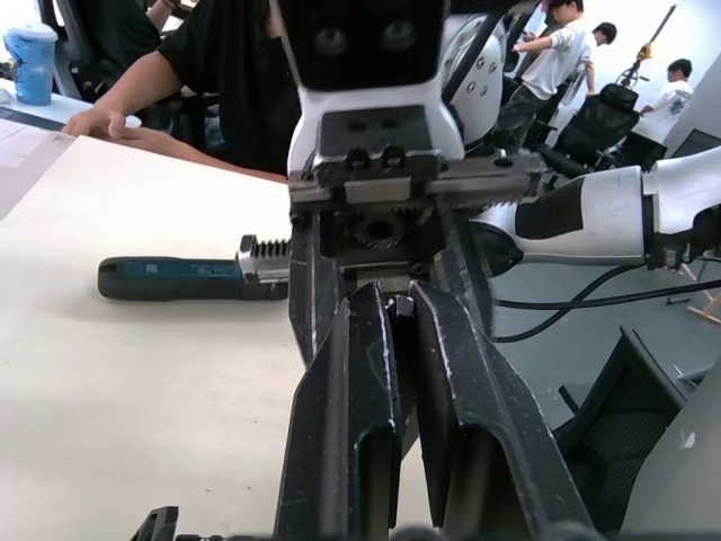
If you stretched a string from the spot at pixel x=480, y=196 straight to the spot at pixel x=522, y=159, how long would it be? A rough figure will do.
16 millimetres
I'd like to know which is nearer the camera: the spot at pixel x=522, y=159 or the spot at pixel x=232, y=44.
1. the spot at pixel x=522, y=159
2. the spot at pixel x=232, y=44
1
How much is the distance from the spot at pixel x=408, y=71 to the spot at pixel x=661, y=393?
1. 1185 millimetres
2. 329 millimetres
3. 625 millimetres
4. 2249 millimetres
3
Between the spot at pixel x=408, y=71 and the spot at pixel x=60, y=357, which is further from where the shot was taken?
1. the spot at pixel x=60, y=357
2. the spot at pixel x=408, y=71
1
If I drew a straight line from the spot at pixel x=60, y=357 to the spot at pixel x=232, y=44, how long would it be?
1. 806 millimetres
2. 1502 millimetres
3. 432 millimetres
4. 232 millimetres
1
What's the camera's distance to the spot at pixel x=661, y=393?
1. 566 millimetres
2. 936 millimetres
1
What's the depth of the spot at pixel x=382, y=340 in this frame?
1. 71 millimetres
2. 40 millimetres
1
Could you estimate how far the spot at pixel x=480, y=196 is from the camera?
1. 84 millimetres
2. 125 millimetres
2
